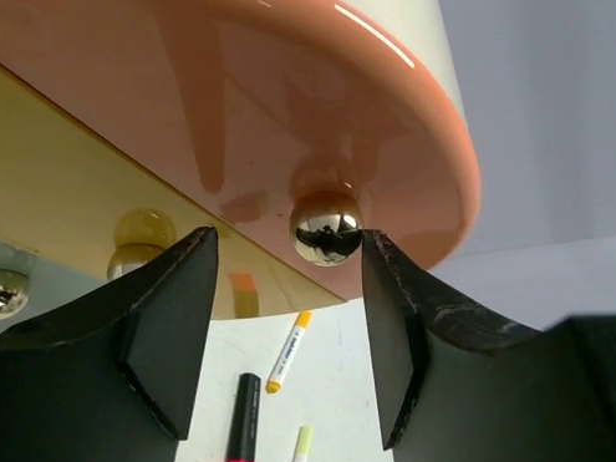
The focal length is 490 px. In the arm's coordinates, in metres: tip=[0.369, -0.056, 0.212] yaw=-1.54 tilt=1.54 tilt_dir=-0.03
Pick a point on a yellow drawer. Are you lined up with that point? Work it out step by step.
Yellow drawer: pixel (11, 169)
Going straight down, the gripper lands at: (288, 238)
Offset right in the picture ~ -0.053 m
Offset up in the picture ~ 0.009 m
Picture right, in the arm's axes = (cos(yaw), sin(yaw)) = (cos(-1.54), sin(-1.54)) = (0.031, -1.000)
Picture up, in the arm's axes = (-sin(yaw), cos(yaw)) = (1.000, 0.031)
Move = offset right * picture right + offset up * picture up = -0.053 * (0.031, -1.000) + 0.009 * (1.000, 0.031) = (0.007, 0.053) m
New position = tip + move = (0.369, -0.056) + (0.007, 0.053) = (0.376, -0.003) m
Distance to move = sqrt(0.007**2 + 0.053**2) = 0.053 m
Lined up (within 0.02 m)? 0.053 >= 0.02, so no
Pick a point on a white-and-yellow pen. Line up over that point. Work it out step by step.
White-and-yellow pen: pixel (294, 340)
Going straight down, the gripper lands at: (288, 238)
Offset right in the picture ~ 0.378 m
Offset up in the picture ~ 0.100 m (measured in the arm's xy plane; from this camera angle, the point appears below the landing spot)
Picture right, in the arm's axes = (cos(yaw), sin(yaw)) = (cos(-1.54), sin(-1.54)) = (0.031, -1.000)
Picture up, in the arm's axes = (-sin(yaw), cos(yaw)) = (1.000, 0.031)
Move = offset right * picture right + offset up * picture up = 0.378 * (0.031, -1.000) + 0.100 * (1.000, 0.031) = (0.112, -0.375) m
New position = tip + move = (0.369, -0.056) + (0.112, -0.375) = (0.481, -0.431) m
Distance to move = sqrt(0.112**2 + (-0.375)**2) = 0.391 m
Lined up to begin with (within 0.02 m)? 0.391 >= 0.02, so no
